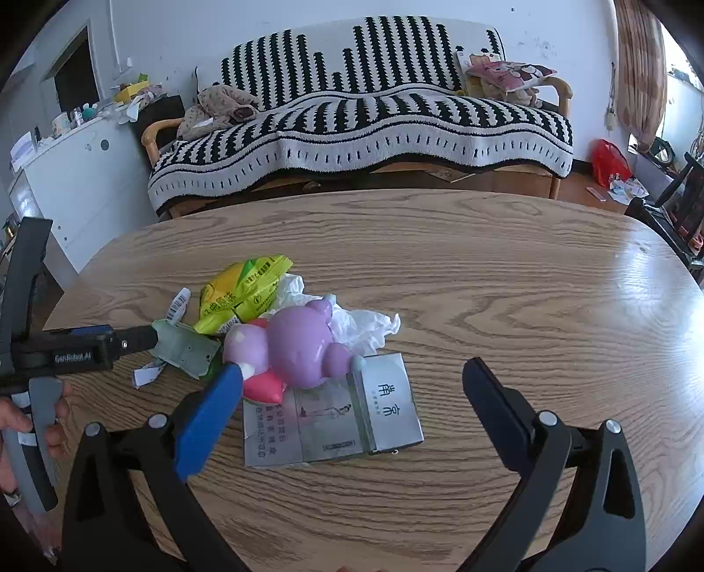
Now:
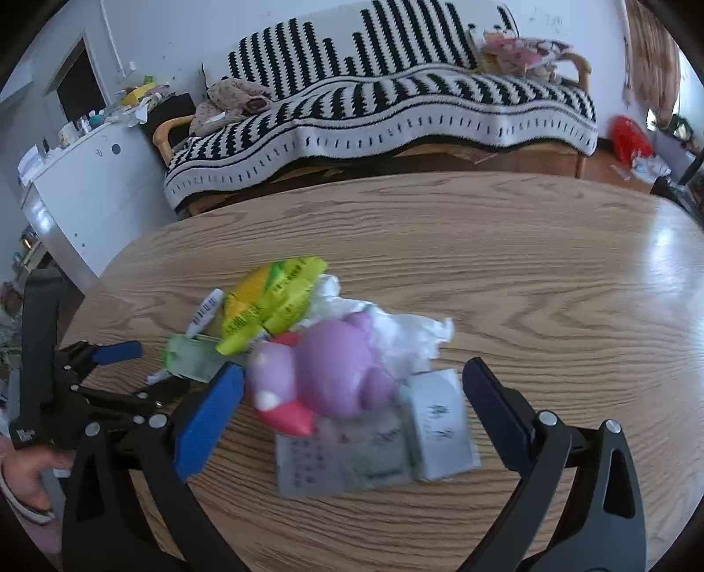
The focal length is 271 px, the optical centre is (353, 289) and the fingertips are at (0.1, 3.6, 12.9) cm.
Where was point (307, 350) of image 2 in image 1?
[277, 330]
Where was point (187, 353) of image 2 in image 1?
[165, 338]
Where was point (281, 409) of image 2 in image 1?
[255, 379]
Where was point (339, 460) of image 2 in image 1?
[299, 432]
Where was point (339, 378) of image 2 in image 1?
[306, 351]
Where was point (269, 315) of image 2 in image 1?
[241, 302]
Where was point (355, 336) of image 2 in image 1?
[318, 319]
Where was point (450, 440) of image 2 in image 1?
[397, 416]
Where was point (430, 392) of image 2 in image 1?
[379, 373]
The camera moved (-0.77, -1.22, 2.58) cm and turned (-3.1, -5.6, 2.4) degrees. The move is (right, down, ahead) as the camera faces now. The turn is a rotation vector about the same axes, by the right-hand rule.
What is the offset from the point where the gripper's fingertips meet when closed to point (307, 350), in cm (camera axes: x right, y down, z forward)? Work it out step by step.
Match in image 1: (277, 330)
Lens distortion: small
Without the rotation = (277, 330) rotated by (3.1, 5.6, -2.4) degrees = (307, 317)
Disparity in y = 317 − 350 = -33 px
Pixels from centre = 317 − 289 = 28 px
Depth = (focal length × move down − pixels from centre × move ahead) / disparity = (271 × (-1.22) − 28 × 2.58) / (-33) = (-330.62 − 72.24) / (-33) = -402.86 / (-33) = 12.2 cm
Right of the camera ≈ -2.1 cm
Down from the camera ≈ 2.9 cm
Offset = (right, down, depth) − fingertips = (-2.1, 2.9, 12.2) − (0.1, 3.6, 12.9) = (-2.2, -0.7, -0.7) cm
Between the fingers? maybe
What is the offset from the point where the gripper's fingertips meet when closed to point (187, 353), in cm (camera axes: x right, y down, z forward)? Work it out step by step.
Match in image 1: (165, 338)
Lens distortion: significant, but it mostly cancels in the depth
Without the rotation = (165, 338) rotated by (3.1, 5.6, -2.4) degrees = (205, 327)
Disparity in y = 327 − 353 = -26 px
Pixels from centre = 327 − 289 = 38 px
Depth = (focal length × move down − pixels from centre × move ahead) / disparity = (271 × (-1.22) − 38 × 2.58) / (-26) = (-330.62 − 98.04) / (-26) = -428.66 / (-26) = 16.5 cm
Right of the camera ≈ -12.1 cm
Down from the camera ≈ 4.7 cm
Offset = (right, down, depth) − fingertips = (-12.1, 4.7, 16.5) − (0.1, 3.6, 12.9) = (-12.2, 1.1, 3.6) cm
Between the fingers? no
